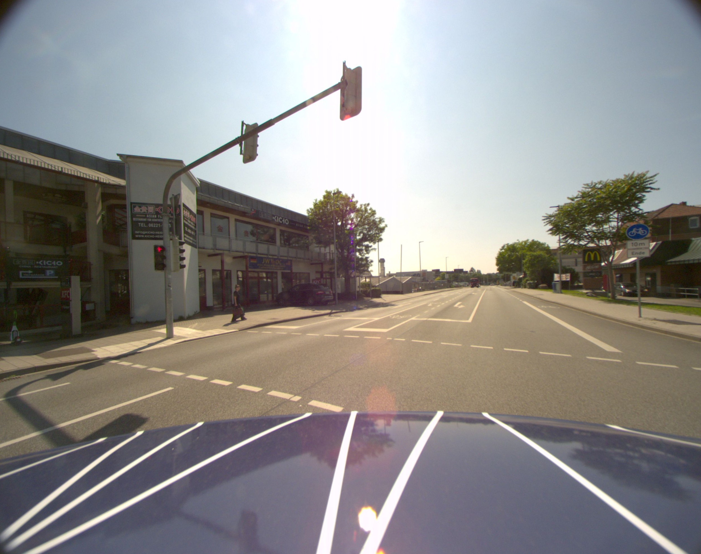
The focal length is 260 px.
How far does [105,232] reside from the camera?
13714mm

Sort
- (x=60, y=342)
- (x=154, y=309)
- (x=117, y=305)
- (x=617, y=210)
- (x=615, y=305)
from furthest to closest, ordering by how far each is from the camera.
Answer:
(x=617, y=210) > (x=117, y=305) > (x=615, y=305) > (x=154, y=309) > (x=60, y=342)

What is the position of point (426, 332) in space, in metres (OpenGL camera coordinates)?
(2.44, -1.76, -8.06)

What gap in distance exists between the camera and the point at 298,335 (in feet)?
29.5

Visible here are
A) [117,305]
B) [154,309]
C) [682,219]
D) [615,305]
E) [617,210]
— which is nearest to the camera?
[154,309]

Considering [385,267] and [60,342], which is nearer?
[60,342]

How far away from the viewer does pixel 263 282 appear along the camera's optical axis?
22081 millimetres

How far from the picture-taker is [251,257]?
18996 mm

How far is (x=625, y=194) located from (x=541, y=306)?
8992mm

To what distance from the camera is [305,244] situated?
958 inches

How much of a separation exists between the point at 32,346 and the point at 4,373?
13.3 feet

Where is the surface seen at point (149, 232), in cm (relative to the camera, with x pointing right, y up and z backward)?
(-945, 210, -1223)

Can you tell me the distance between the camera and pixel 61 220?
16247 millimetres

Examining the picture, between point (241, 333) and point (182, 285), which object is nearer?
point (241, 333)

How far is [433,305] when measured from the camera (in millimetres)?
17598

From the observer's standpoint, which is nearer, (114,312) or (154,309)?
(154,309)

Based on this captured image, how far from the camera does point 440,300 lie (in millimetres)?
22230

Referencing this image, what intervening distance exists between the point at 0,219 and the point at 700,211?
3438 inches

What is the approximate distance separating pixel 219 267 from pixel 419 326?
1526 centimetres

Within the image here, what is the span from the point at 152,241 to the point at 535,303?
2285cm

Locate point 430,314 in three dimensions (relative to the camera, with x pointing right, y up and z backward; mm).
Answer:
(3968, -1860, -12558)

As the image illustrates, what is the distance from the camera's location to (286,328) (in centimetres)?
1079

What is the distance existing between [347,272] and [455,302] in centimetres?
1155
